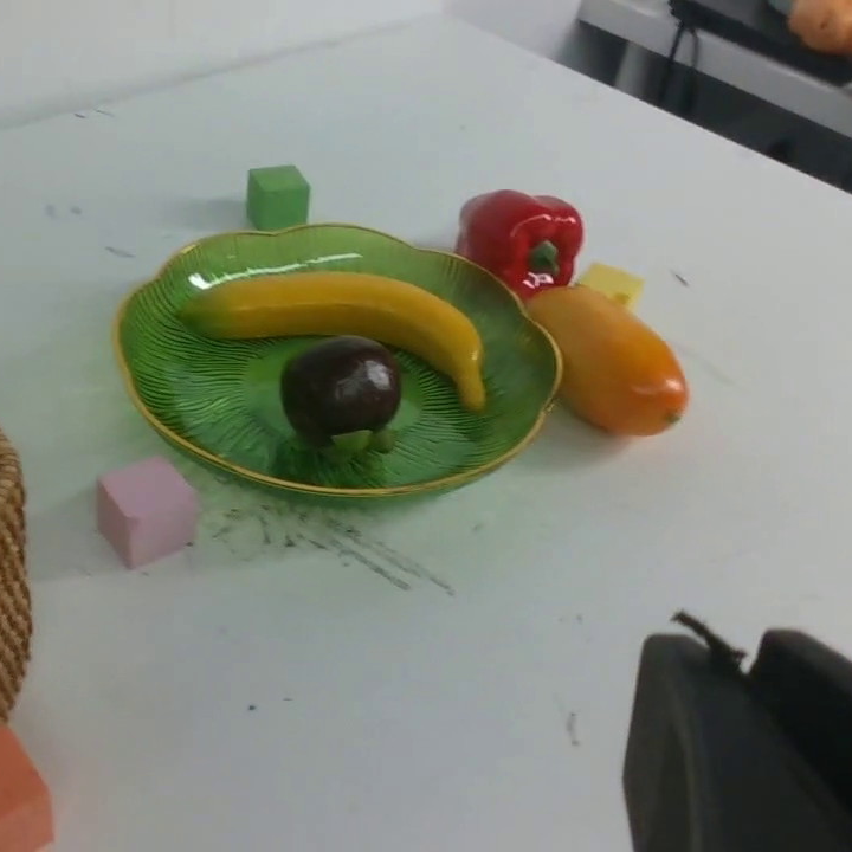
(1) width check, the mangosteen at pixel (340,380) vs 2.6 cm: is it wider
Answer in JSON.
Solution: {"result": true}
